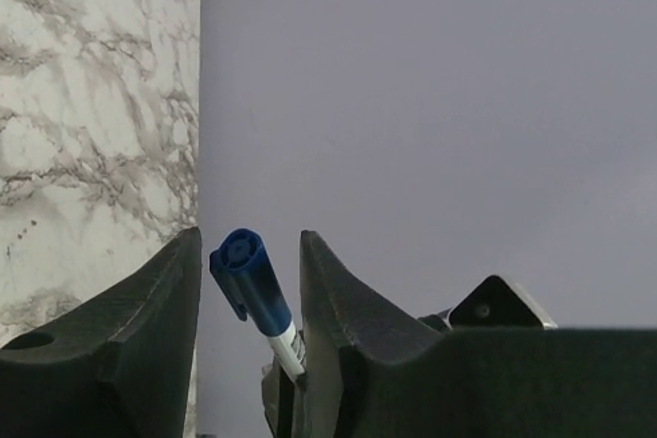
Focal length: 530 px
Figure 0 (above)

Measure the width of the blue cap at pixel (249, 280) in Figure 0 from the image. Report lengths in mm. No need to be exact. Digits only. 14
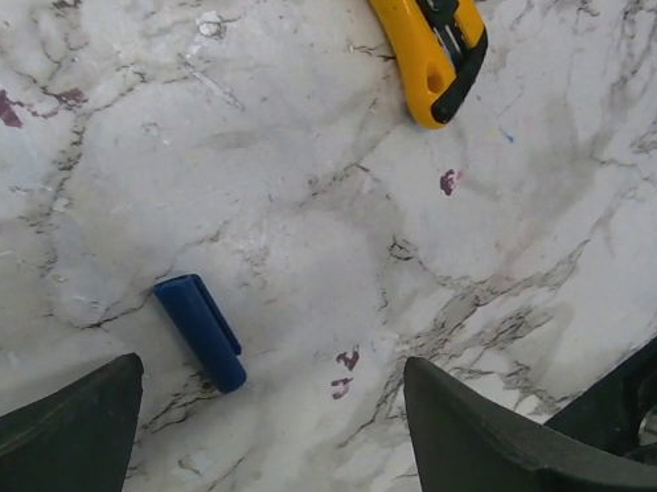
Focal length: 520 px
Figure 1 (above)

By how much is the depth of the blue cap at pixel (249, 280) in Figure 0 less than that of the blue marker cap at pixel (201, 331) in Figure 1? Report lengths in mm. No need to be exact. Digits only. 29
